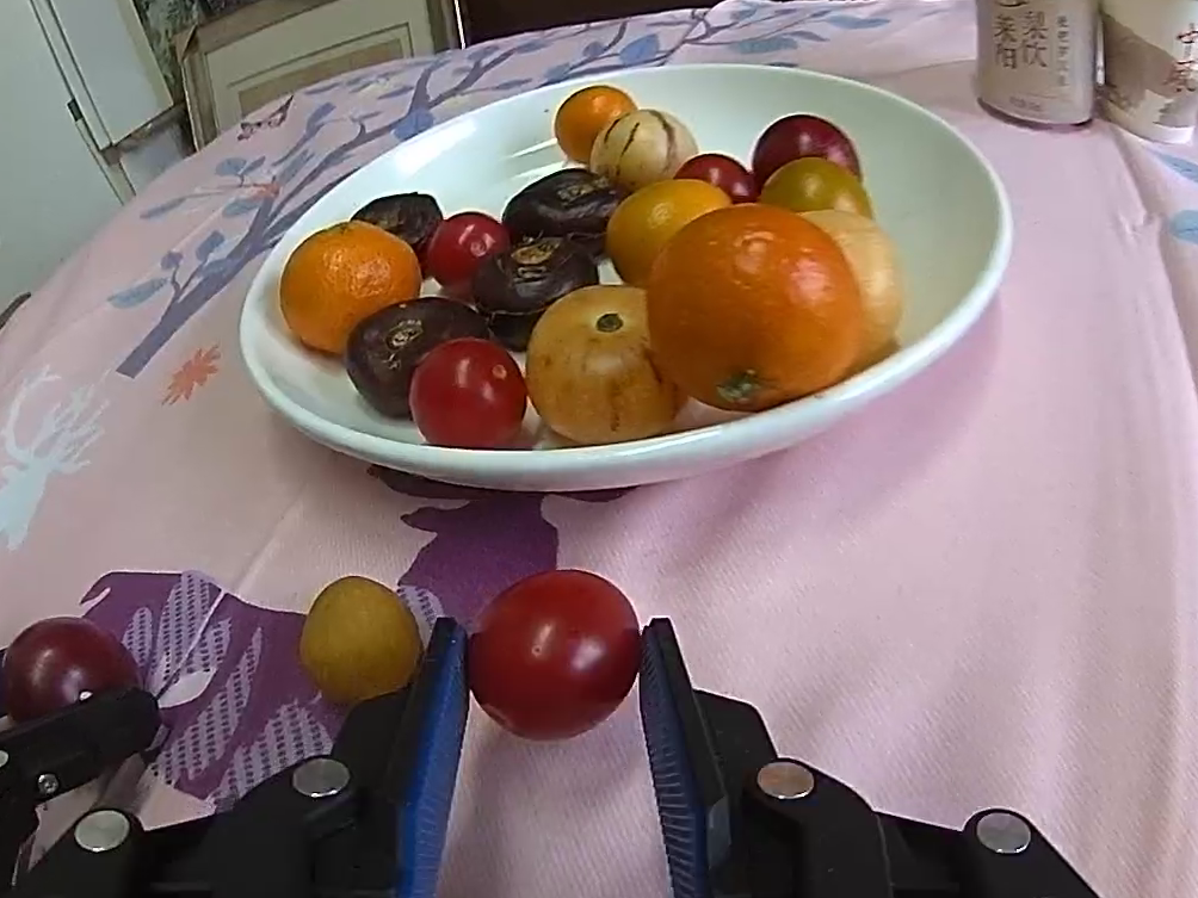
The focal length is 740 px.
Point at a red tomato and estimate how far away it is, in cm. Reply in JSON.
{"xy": [555, 651], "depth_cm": 11.3}
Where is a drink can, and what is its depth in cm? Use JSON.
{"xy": [1036, 31], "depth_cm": 23.9}
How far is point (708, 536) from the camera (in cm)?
16.8
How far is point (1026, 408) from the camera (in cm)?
16.6
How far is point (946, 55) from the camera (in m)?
0.344
